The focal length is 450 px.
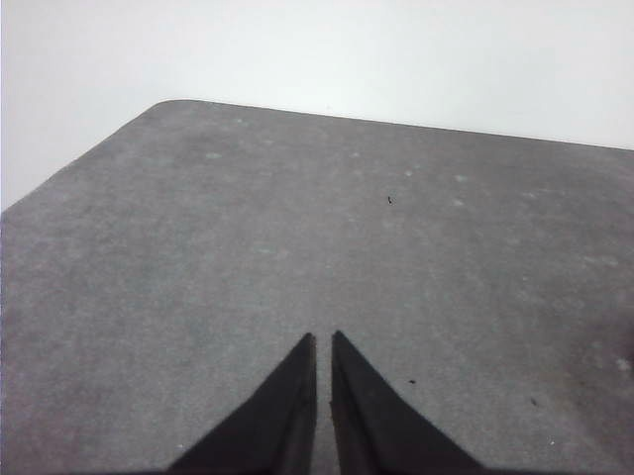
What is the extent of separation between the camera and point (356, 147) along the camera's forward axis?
0.620m

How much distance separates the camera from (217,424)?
0.241 m

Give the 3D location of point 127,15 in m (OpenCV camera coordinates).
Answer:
(-0.284, -0.321, 0.651)

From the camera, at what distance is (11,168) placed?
0.772 metres

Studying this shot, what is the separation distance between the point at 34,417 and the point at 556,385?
0.303 metres

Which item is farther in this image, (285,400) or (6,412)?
(6,412)

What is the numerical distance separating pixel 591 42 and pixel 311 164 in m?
0.455

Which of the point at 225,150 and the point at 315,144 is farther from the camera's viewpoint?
the point at 315,144

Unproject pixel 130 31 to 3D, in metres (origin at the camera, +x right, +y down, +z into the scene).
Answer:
(-0.284, -0.303, 0.662)

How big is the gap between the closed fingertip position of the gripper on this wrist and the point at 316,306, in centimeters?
20.7

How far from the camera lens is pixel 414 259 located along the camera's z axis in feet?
1.295

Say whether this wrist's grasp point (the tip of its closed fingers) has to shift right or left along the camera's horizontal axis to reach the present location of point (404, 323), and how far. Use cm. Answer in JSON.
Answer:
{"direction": "right", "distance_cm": 5.7}

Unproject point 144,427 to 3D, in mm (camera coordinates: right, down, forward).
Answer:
(-94, 99, 236)

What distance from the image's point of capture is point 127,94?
2.323ft

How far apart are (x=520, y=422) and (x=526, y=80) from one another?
1.893ft

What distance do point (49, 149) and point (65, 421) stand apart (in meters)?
0.659

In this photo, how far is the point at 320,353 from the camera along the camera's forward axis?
29.0cm

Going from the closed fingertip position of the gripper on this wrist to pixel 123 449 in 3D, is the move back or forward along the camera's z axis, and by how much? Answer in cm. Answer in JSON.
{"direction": "forward", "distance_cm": 10.2}

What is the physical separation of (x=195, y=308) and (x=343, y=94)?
0.487 metres

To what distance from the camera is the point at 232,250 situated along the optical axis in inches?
14.98

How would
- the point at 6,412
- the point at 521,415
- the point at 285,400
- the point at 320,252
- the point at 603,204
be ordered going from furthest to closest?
1. the point at 603,204
2. the point at 320,252
3. the point at 521,415
4. the point at 6,412
5. the point at 285,400

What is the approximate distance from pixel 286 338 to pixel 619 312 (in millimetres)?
265

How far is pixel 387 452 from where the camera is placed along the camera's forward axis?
0.070 m

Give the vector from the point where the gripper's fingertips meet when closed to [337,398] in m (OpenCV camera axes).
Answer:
(0.002, 0.007, -0.019)

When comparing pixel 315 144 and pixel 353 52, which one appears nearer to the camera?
pixel 315 144

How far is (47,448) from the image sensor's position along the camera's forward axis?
221 mm

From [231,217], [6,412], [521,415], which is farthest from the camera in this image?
[231,217]
